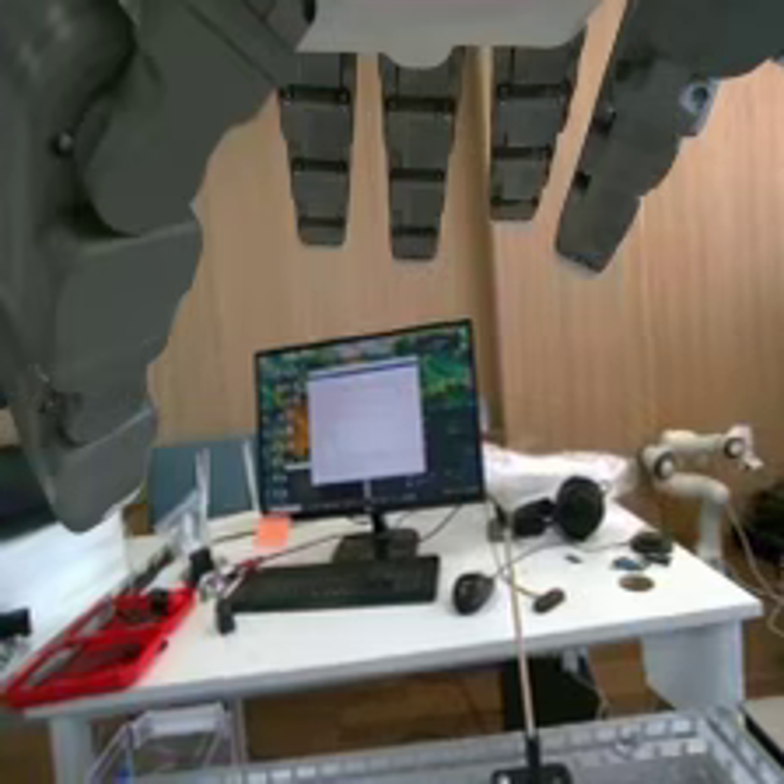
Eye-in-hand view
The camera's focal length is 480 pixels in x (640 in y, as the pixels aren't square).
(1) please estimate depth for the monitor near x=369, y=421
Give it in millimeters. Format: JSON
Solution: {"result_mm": 1122}
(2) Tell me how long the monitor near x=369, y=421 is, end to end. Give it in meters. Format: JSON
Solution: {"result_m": 0.517}
